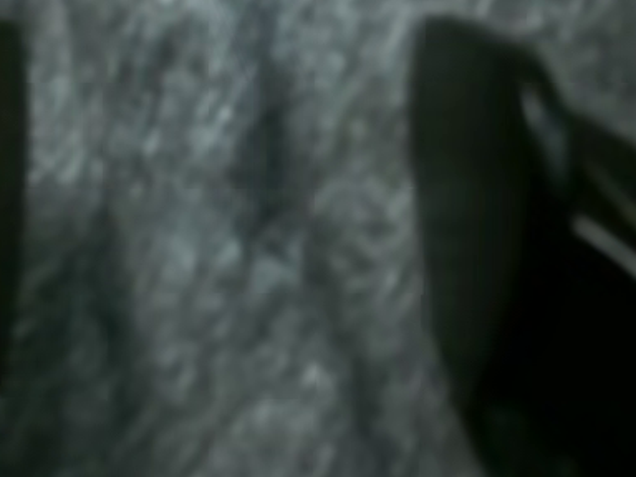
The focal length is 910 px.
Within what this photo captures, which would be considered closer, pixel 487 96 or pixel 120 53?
pixel 487 96

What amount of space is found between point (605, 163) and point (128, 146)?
6.0cm

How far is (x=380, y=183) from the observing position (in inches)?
4.35

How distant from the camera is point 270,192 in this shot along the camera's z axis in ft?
0.366

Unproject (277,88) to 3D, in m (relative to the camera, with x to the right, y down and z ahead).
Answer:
(-0.005, -0.019, 0.113)

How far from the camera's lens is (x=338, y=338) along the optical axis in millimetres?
108

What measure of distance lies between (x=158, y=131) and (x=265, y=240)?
2.0 cm

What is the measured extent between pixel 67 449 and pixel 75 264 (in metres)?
0.023

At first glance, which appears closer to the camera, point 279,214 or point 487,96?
point 487,96

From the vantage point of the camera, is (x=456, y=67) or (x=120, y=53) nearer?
(x=456, y=67)

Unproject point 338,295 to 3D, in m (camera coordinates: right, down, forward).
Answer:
(0.002, 0.007, 0.109)

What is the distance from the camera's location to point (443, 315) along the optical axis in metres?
0.099

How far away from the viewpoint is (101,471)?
0.109 metres

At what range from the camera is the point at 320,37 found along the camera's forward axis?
11.4cm

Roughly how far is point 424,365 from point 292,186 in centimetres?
2.6

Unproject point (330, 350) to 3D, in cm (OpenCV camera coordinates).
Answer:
(0.1, 1.3, 10.8)

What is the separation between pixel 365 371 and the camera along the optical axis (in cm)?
10.7

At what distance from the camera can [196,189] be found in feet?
0.365

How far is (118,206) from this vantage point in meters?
0.113
